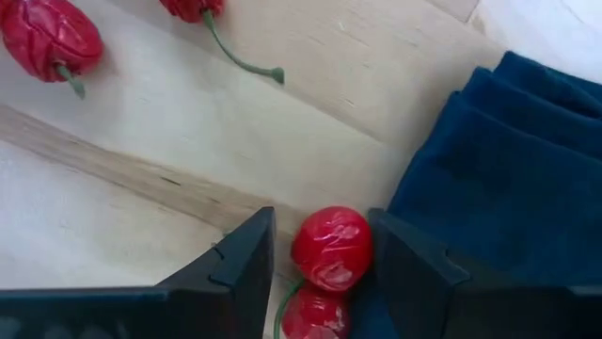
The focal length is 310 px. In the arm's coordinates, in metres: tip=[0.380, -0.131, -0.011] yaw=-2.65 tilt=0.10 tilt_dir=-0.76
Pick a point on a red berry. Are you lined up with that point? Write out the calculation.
Red berry: at (331, 247)
Spot straight below the gripper: (329, 219)
Offset right in the picture ≈ 0.000 m
Offset up in the picture ≈ -0.001 m
Picture right, in the arm's axes = (cos(yaw), sin(yaw)) = (cos(-2.65), sin(-2.65)) = (-0.882, -0.472)
Picture up, in the arm's axes = (-sin(yaw), cos(yaw)) = (0.472, -0.882)
Move = offset right × picture right + offset up × picture up = 0.000 × (-0.882, -0.472) + (-0.001) × (0.472, -0.882) = (0.000, 0.001) m
New position = tip + move = (0.380, -0.131) + (0.000, 0.001) = (0.380, -0.130) m
Length of the move = √(0.000² + 0.001²) = 0.001 m
Lined up (within 0.02 m)? 0.001 < 0.02, so yes
